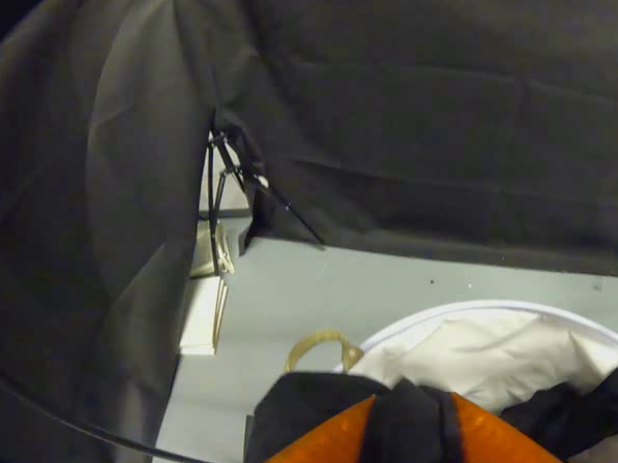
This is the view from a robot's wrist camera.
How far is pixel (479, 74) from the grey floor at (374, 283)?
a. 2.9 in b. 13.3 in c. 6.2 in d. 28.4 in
d
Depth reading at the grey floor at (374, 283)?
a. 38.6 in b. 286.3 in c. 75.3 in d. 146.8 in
a
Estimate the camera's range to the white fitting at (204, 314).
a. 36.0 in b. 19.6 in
a
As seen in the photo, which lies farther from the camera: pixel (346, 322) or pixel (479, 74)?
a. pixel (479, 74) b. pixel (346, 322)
b
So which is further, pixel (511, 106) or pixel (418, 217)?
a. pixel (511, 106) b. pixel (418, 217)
b
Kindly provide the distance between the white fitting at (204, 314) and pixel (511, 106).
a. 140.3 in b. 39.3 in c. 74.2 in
b
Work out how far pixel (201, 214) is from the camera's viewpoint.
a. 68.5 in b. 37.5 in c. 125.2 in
b
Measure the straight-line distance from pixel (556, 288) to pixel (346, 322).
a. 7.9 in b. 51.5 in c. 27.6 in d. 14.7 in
c
